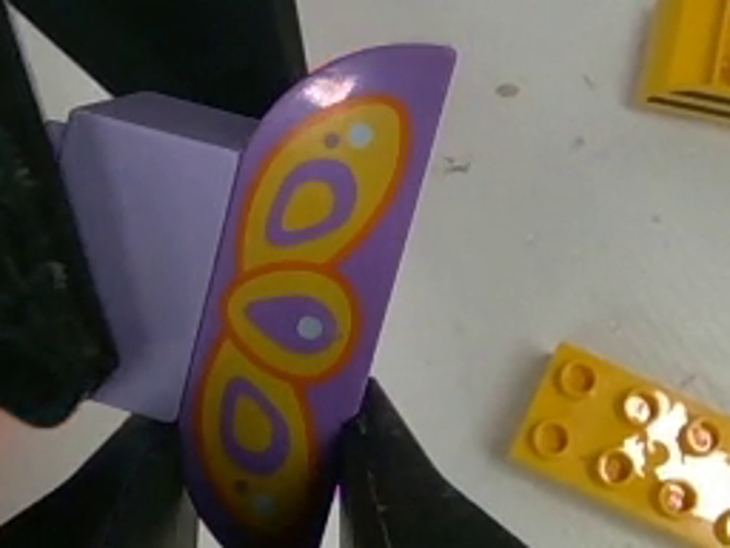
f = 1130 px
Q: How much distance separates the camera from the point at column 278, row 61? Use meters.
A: ~0.16 meters.
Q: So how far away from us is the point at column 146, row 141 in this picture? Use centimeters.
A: ~12 centimeters.
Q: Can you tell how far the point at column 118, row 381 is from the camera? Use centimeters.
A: ~12 centimeters.
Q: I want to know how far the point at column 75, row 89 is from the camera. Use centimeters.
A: ~32 centimeters.
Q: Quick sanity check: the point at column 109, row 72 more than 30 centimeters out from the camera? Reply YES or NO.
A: NO.
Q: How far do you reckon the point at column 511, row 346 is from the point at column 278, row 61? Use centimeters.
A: ~16 centimeters.
